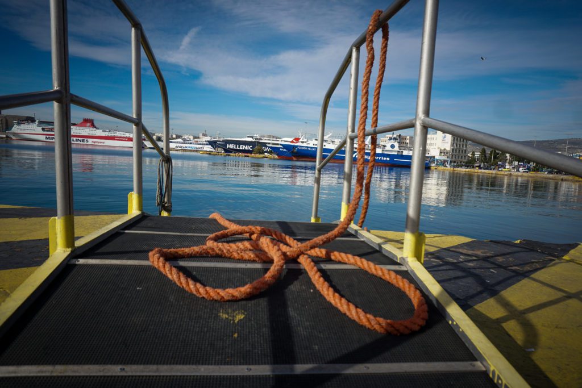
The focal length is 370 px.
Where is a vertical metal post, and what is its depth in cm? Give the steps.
Position in the image: (136, 126)
Endpoints: (136, 211), (138, 25)
Size in the image = √((138 - 136)² + (211 - 25)²) = 186 px
Physical size ≈ 98.0 cm
Depth = focal length × physical size / size in the image = 370 × 98.0 / 186 = 194.9 cm
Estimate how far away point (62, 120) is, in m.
1.22
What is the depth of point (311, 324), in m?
1.07
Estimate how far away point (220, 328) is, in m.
1.04
